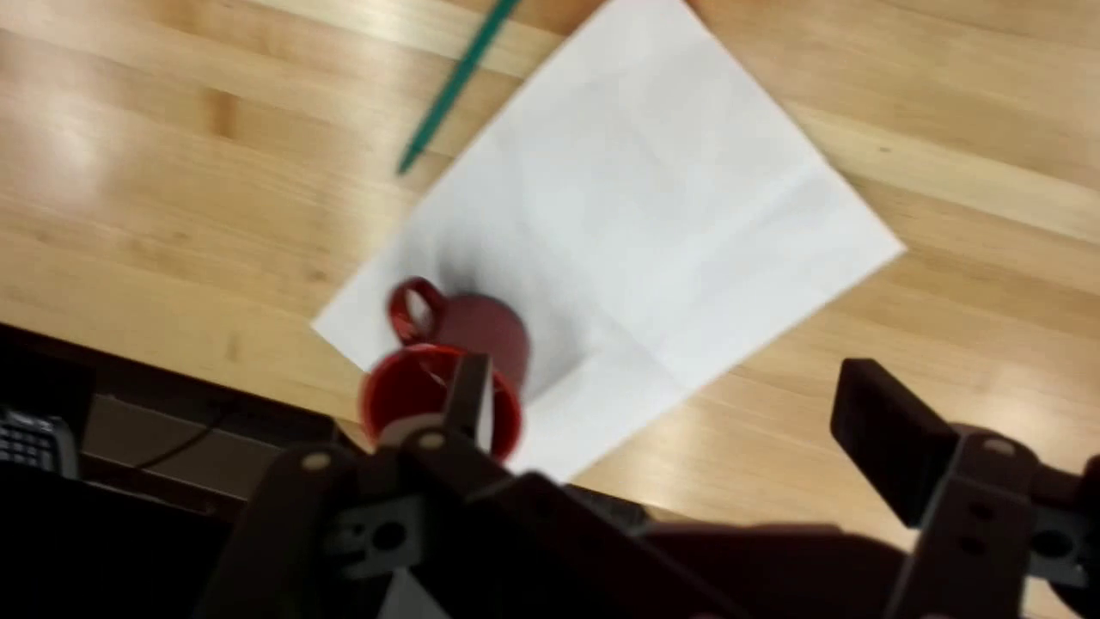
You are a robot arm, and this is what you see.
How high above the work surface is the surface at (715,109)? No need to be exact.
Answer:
0in.
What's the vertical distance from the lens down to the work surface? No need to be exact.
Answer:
14in.
